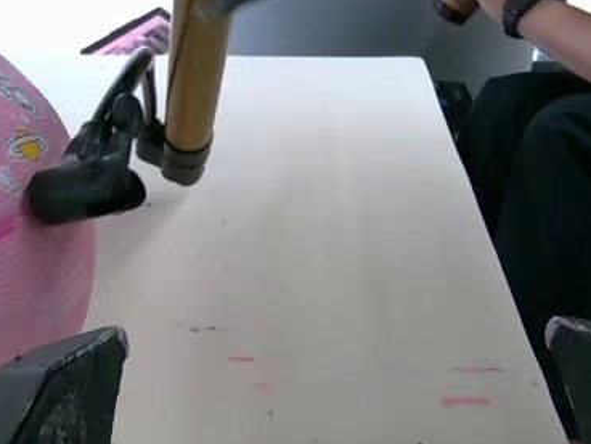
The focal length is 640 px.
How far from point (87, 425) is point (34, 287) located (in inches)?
4.89

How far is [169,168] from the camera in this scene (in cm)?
35.3

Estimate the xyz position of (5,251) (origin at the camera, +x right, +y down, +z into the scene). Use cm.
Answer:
(-8.6, 0.9, 18.3)

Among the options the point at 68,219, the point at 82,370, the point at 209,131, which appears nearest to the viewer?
the point at 82,370

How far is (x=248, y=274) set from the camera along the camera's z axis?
1.134 ft

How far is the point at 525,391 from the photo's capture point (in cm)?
26.7

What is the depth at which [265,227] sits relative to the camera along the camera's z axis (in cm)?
38.8

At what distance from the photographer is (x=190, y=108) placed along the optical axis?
31.7 cm

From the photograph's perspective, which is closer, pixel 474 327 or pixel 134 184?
pixel 134 184

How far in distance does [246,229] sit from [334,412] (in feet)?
0.509

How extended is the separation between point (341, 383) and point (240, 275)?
97 mm

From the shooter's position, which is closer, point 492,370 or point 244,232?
point 492,370

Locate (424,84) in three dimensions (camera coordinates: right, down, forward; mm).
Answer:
(138, -146, 690)

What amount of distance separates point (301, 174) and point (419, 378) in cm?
20.7

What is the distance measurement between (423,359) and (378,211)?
135 mm

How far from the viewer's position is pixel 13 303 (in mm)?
186

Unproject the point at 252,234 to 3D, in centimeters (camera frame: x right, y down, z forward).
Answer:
(-2.6, 0.8, 38.0)

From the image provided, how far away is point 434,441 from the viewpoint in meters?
0.245

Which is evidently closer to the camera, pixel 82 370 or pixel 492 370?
pixel 82 370

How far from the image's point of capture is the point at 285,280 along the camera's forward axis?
34.0 centimetres

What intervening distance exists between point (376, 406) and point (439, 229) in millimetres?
152

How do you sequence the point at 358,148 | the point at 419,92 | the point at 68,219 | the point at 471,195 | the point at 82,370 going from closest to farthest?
1. the point at 82,370
2. the point at 68,219
3. the point at 471,195
4. the point at 358,148
5. the point at 419,92

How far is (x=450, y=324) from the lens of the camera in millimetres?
308
